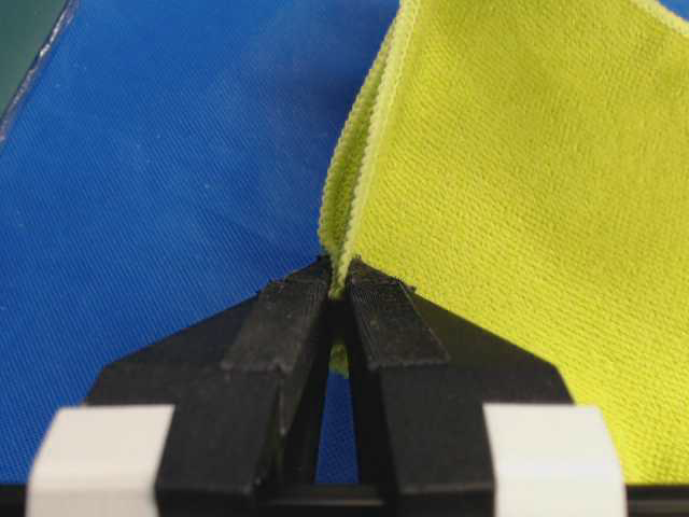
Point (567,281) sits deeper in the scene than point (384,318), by 85 millimeters.
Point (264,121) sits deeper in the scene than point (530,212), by 43 millimeters.
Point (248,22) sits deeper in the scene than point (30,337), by 37 millimeters.
